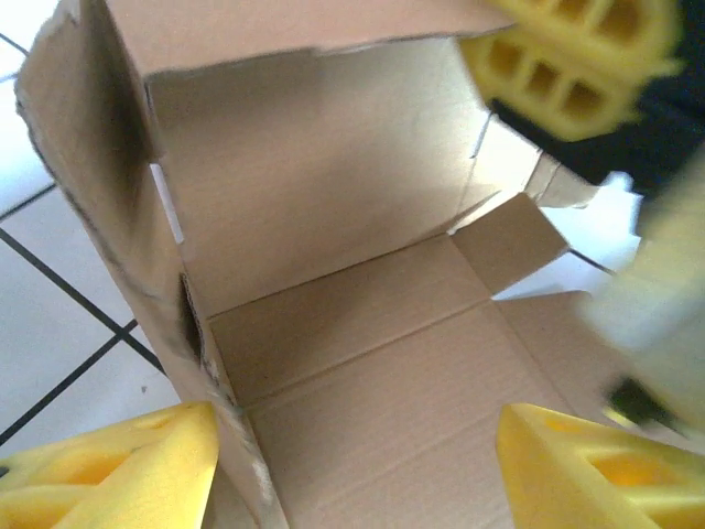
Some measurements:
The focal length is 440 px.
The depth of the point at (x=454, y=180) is 23 centimetres.
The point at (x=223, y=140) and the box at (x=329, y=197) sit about 6 centimetres from each other.
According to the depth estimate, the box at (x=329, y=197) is 19 centimetres from the camera.
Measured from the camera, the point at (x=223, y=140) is 14 centimetres away.
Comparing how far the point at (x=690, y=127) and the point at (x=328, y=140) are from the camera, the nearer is the point at (x=690, y=127).
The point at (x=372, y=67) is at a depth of 15 centimetres.
